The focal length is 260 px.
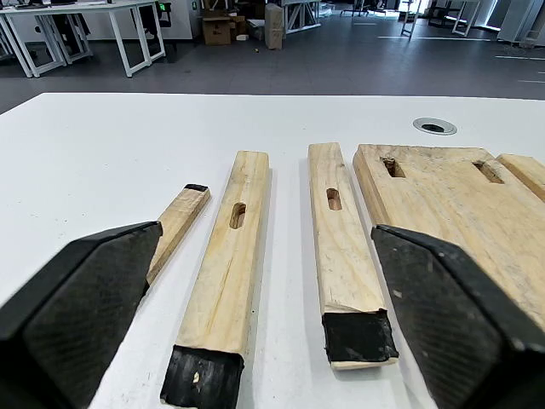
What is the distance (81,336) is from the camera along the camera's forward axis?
56 millimetres

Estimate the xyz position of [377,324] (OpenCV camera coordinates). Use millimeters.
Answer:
(57, 58, 142)

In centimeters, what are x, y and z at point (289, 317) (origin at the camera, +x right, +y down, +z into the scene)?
(1.0, 6.5, 16.8)

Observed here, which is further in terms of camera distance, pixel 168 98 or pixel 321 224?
pixel 168 98

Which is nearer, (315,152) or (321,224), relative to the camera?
(321,224)

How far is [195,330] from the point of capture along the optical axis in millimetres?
137

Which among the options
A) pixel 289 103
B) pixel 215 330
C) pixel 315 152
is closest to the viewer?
pixel 215 330

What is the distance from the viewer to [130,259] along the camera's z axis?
0.077m

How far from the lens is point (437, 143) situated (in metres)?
0.350

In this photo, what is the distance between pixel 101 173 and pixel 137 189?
6.0 cm

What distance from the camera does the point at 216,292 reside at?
0.154m

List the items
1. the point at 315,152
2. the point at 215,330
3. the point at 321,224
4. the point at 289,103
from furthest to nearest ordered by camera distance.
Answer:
the point at 289,103 → the point at 315,152 → the point at 321,224 → the point at 215,330

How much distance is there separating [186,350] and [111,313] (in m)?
0.076

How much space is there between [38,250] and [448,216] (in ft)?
1.073

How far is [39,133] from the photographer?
0.368 meters

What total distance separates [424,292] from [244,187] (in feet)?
0.618

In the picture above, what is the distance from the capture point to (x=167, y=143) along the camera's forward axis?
349mm

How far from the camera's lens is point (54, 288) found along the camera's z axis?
0.051 metres

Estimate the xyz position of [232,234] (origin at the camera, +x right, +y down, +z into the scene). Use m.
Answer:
(-0.030, 0.012, 0.191)

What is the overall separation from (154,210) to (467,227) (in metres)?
0.264

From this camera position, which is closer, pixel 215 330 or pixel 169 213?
pixel 215 330

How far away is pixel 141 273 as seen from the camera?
83mm

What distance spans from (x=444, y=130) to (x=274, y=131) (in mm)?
246
